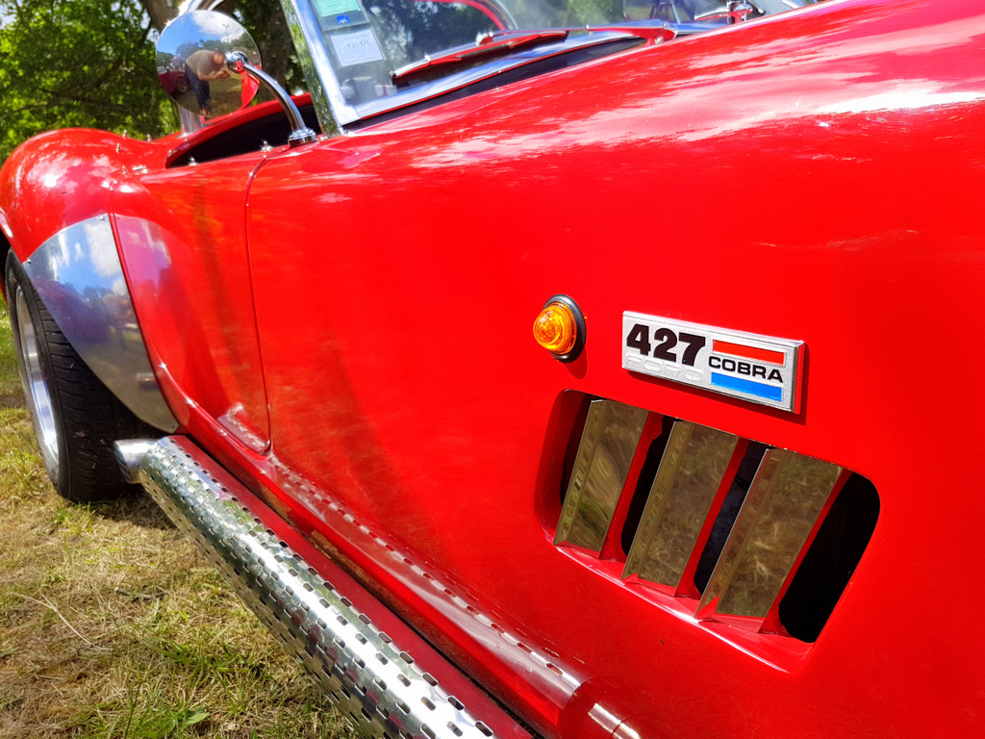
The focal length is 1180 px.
- Work out how far the 427 cobra badge is from the camera's viewpoint. A rough figure will do.
- 84 centimetres
- Range to the side vent louver? A rough figure will do.
- 90 centimetres
